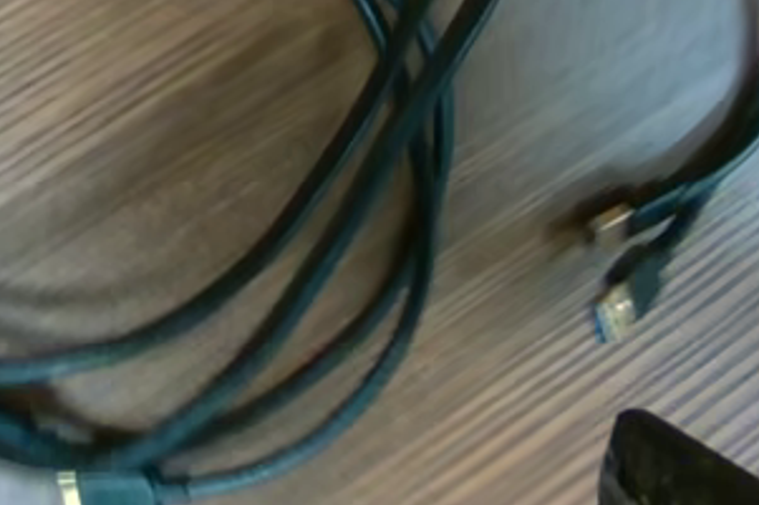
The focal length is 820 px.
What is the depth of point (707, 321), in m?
0.265
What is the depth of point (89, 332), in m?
0.214
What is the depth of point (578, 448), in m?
0.260
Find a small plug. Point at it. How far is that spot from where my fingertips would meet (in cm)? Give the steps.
Where the fingertips would meet: pixel (266, 443), depth ≈ 9.5 cm
Small plug: pixel (634, 281), depth ≈ 22.1 cm
Ahead = object depth - fingertip depth = 22.1 - 9.5 = 12.6 cm
Right of the fingertips ≈ 9.8 cm
Down from the fingertips ≈ 0.1 cm
Distance = sqrt(ahead^2 + right^2 + down^2) = sqrt(12.6^2 + 9.8^2 + 0.1^2) = 16.0 cm
